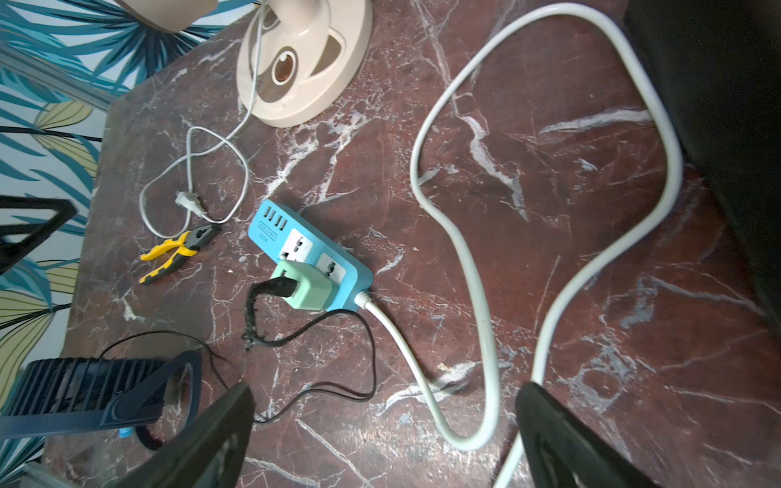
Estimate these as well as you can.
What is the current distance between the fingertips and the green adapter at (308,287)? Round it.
0.14 m

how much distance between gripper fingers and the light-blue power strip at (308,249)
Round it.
0.21 m

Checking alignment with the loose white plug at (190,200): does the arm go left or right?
Left

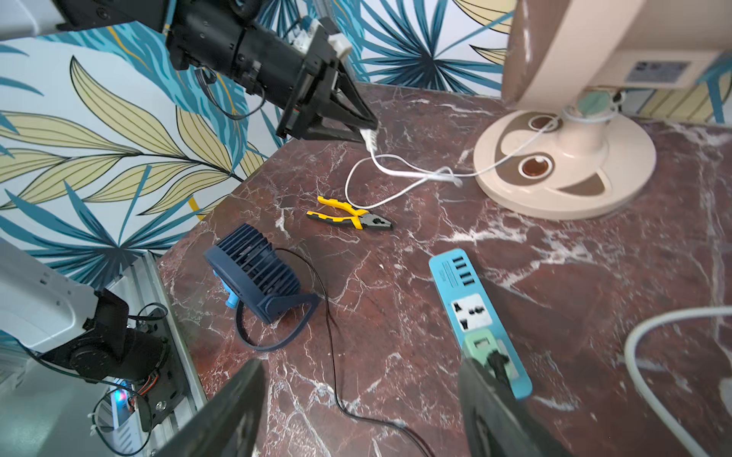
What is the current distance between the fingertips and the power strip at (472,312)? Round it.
0.24 m

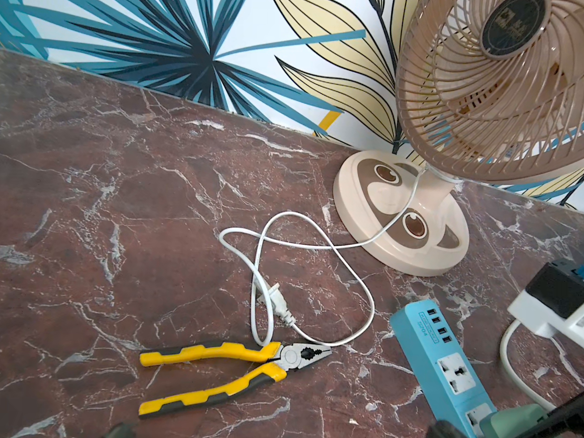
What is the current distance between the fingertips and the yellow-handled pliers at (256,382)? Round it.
0.18 m

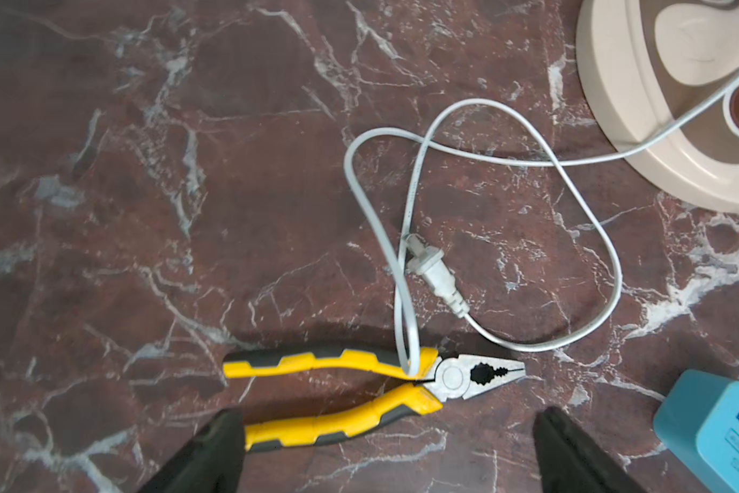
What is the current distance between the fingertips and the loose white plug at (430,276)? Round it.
0.12 m

